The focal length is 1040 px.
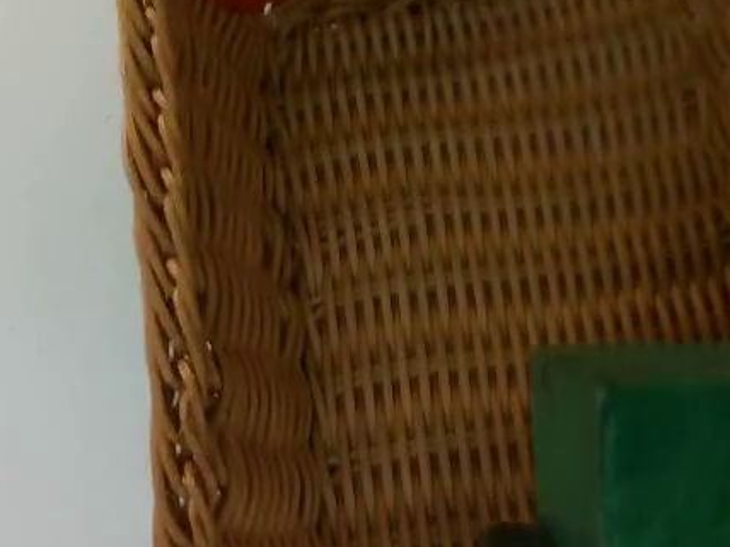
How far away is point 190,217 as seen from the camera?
0.26 meters

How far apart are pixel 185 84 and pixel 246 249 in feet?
0.16

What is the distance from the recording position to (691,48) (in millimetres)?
329

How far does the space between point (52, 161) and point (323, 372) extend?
0.391ft

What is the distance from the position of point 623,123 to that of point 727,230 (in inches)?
1.80

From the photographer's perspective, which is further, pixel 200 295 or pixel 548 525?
pixel 200 295

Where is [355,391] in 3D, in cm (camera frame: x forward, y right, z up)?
(29.6, -0.3, -3.4)

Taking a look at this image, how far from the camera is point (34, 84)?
0.35m

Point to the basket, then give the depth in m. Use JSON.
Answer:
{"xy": [224, 445], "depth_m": 0.246}

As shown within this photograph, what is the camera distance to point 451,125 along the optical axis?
326 millimetres

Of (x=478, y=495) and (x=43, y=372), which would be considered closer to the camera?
(x=478, y=495)

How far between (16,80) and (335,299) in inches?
5.43

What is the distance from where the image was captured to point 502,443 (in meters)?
0.29

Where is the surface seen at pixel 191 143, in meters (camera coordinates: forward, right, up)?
(0.279, -0.046, 0.034)

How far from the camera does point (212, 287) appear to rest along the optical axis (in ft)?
0.86

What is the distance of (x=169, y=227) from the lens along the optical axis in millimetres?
257

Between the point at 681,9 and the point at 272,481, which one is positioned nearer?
the point at 272,481

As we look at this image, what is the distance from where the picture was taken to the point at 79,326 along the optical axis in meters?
0.32
